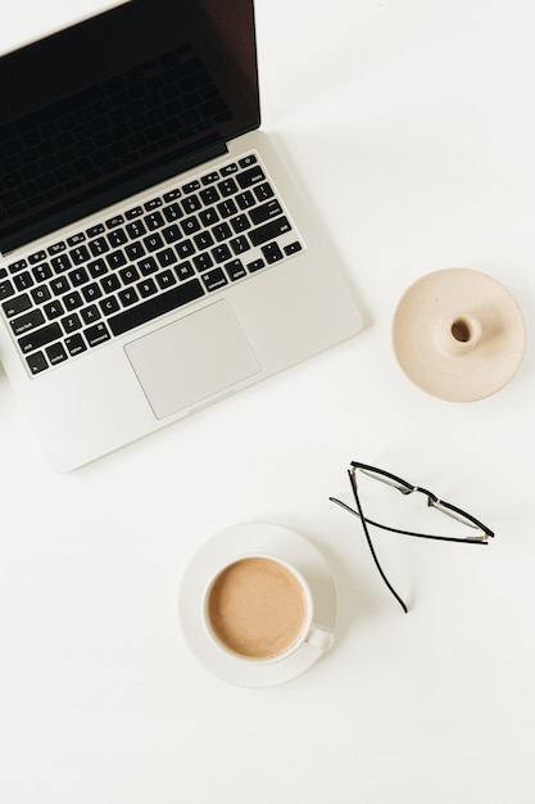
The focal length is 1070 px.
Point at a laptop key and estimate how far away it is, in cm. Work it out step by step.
Position in the image: (155, 307)
Edge pixels: (110, 328), (202, 285)
Span in the image = sqrt((202 - 110)**2 + (328 - 285)**2) = 102 px
Actual span ~ 9.3 cm
Distance = focal length * actual span / span in the image = 1070 * 9.3 / 102 = 97.6 cm
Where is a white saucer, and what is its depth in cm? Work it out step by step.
Position in the image: (226, 555)
Edge pixels: (230, 682), (276, 525)
Span in the image = sqrt((276 - 230)**2 + (682 - 525)**2) = 164 px
Actual span ~ 15.0 cm
Distance = focal length * actual span / span in the image = 1070 * 15.0 / 164 = 97.9 cm
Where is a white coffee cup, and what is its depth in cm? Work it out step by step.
Position in the image: (261, 610)
Edge pixels: (205, 587), (332, 640)
Span in the image = sqrt((332 - 205)**2 + (640 - 587)**2) = 138 px
Actual span ~ 12.3 cm
Distance = focal length * actual span / span in the image = 1070 * 12.3 / 138 = 95.4 cm
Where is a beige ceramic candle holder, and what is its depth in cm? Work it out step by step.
Position in the image: (458, 334)
Edge pixels: (411, 285), (506, 383)
Span in the image = sqrt((506 - 411)**2 + (383 - 285)**2) = 136 px
Actual span ~ 12.4 cm
Distance = focal length * actual span / span in the image = 1070 * 12.4 / 136 = 97.6 cm
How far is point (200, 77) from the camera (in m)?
0.935
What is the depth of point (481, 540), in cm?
97.8
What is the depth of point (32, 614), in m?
1.005
